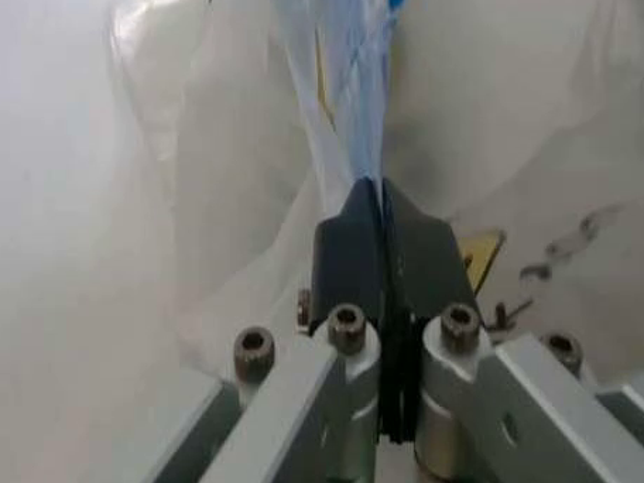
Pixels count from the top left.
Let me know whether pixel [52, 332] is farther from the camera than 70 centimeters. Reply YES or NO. NO
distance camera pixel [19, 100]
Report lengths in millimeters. Somewhere near 312 millimeters.
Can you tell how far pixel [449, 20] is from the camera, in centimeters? That's 42.0 centimeters.
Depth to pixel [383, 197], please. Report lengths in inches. Its depth is about 5.2 inches.
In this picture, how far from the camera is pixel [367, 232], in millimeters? 119 millimeters, roughly.
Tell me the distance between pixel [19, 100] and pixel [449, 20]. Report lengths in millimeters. It's about 353 millimeters.
